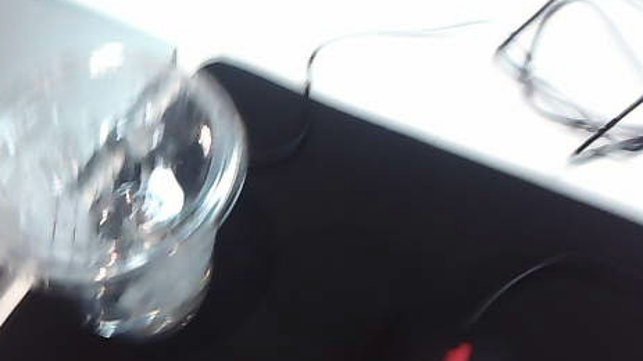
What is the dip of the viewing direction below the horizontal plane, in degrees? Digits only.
58
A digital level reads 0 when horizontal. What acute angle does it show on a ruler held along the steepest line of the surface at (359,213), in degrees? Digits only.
1
